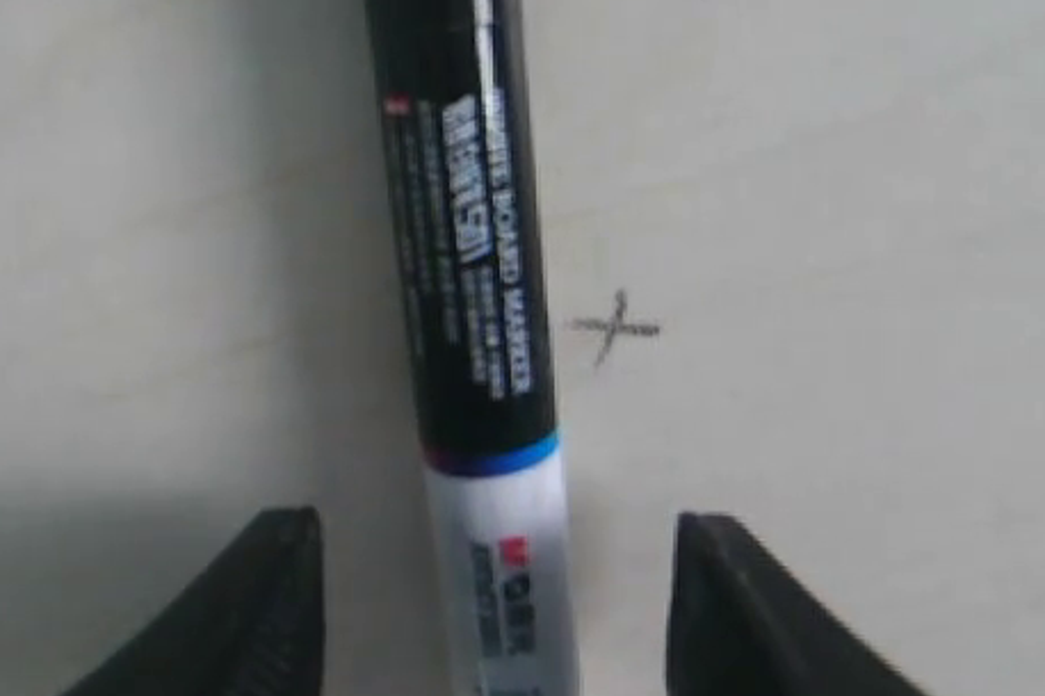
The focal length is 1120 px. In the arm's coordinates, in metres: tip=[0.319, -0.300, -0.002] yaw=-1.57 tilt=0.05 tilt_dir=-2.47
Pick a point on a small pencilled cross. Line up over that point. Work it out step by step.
Small pencilled cross: at (619, 329)
Spot straight below the gripper: (511, 595)
Offset right in the image ~ 0.012 m
Offset up in the image ~ 0.024 m
Image right, in the arm's axes = (cos(yaw), sin(yaw)) = (cos(-1.57), sin(-1.57)) = (0.001, -1.000)
Image up, in the arm's axes = (-sin(yaw), cos(yaw)) = (1.000, 0.001)
Move = offset right * image right + offset up * image up = 0.012 * (0.001, -1.000) + 0.024 * (1.000, 0.001) = (0.024, -0.012) m
New position = tip + move = (0.319, -0.300) + (0.024, -0.012) = (0.343, -0.312) m
Length of the move = sqrt(0.024**2 + (-0.012)**2) = 0.027 m
Lined up before moving (within 0.02 m)? 0.027 >= 0.02, so no
